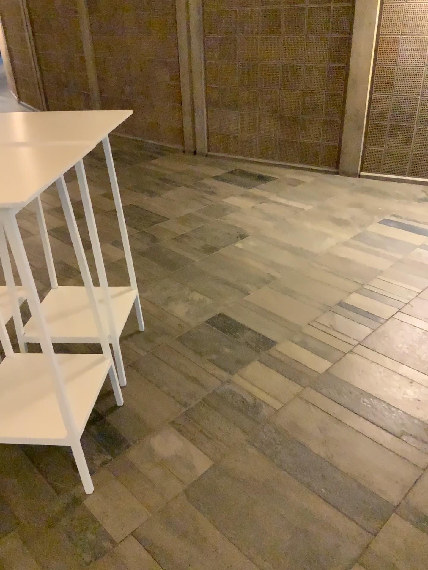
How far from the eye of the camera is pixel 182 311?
286 centimetres

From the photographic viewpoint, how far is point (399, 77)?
4.36 meters

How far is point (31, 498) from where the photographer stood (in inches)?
69.6

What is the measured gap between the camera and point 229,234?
3.82m

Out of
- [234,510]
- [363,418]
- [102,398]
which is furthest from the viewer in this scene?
[102,398]

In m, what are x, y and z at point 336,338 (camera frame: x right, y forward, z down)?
(0.67, 2.57, 0.32)

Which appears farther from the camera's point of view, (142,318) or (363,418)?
(142,318)

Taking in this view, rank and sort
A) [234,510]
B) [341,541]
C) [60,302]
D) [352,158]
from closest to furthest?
[341,541] → [234,510] → [60,302] → [352,158]

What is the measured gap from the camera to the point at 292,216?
162 inches

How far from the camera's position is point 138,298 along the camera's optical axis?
2973mm

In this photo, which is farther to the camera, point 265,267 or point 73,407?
point 265,267

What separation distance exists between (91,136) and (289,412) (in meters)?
1.42

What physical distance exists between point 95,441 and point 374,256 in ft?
7.60

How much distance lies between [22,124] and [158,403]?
1354mm

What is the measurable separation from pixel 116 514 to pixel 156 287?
1.63m

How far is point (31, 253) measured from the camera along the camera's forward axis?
106 inches

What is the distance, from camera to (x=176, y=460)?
1.90 m

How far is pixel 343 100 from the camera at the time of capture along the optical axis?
15.4 feet

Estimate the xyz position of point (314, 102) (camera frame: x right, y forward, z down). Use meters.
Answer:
(1.03, 4.81, -1.79)

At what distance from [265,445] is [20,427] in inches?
37.6

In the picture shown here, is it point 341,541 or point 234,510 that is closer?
point 341,541

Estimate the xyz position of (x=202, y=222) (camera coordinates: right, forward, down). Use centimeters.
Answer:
(-9, 403, -48)

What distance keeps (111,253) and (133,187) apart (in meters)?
1.76
